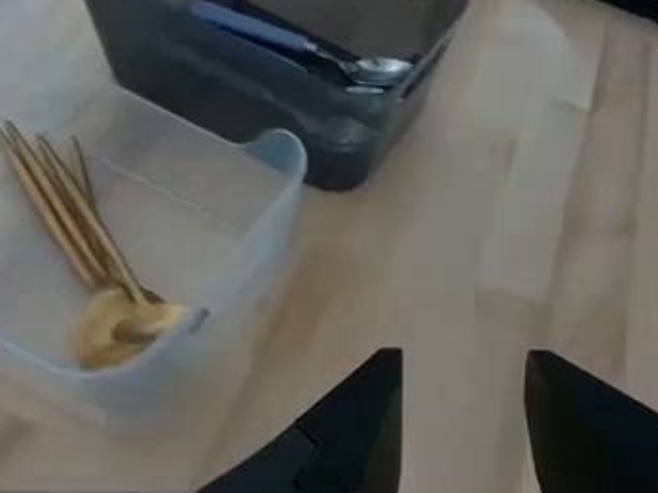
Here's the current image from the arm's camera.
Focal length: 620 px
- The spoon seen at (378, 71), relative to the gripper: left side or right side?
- left
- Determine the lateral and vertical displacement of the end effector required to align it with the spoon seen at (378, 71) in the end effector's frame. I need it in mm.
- left 37 mm, up 45 mm
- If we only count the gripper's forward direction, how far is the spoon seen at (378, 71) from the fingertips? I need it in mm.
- 333 mm
